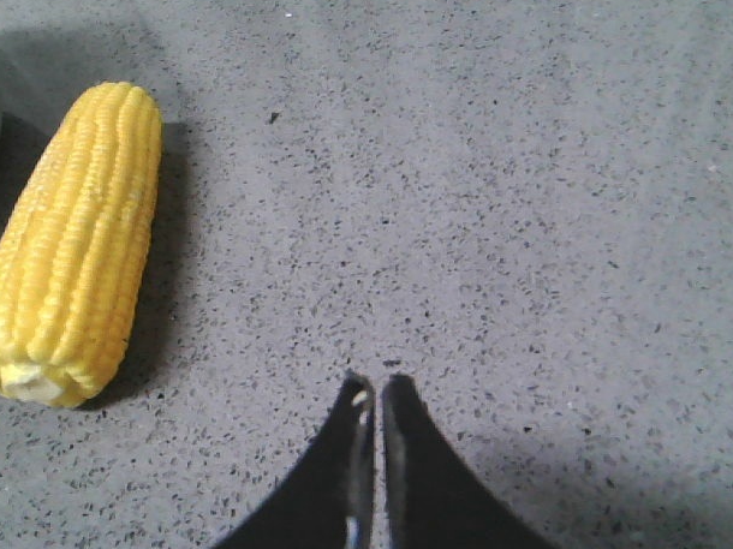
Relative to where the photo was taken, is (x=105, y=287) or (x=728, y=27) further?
(x=728, y=27)

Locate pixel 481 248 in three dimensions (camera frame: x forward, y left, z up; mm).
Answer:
(234, -46, 11)

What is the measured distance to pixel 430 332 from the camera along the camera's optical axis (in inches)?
8.49

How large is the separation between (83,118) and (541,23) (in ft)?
0.770

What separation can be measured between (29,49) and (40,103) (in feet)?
0.234

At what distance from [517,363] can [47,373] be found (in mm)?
157

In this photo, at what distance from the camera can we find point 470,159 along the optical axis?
0.867 ft

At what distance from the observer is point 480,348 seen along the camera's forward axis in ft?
0.684

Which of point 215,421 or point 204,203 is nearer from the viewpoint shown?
point 215,421

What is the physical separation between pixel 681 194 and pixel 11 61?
40.7 centimetres

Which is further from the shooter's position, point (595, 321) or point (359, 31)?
point (359, 31)

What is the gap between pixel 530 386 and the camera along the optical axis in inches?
7.76

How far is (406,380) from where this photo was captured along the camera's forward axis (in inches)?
4.30

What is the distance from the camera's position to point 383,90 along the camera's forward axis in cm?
30.5

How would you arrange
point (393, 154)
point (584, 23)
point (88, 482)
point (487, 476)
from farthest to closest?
point (584, 23), point (393, 154), point (88, 482), point (487, 476)

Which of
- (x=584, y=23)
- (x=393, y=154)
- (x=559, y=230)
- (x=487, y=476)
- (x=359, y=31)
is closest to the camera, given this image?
(x=487, y=476)

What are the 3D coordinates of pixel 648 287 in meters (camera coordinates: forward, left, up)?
(0.211, -0.101, -0.005)

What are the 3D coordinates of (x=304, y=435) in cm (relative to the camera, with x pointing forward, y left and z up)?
(20.2, 2.1, -5.4)

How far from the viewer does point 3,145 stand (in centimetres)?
33.4

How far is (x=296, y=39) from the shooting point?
0.348 meters

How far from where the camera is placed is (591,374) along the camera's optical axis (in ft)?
0.643

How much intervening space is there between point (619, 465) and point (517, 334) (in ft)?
0.171

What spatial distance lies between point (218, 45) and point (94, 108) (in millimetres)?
120
